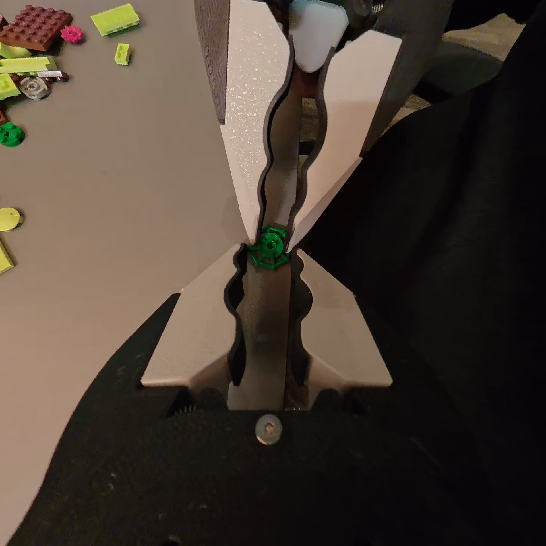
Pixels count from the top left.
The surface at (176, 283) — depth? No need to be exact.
0.15 m
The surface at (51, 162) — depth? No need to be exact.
0.16 m
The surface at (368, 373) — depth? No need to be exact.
0.07 m
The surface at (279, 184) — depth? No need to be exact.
0.17 m
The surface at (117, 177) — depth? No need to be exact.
0.16 m
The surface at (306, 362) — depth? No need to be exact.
0.07 m
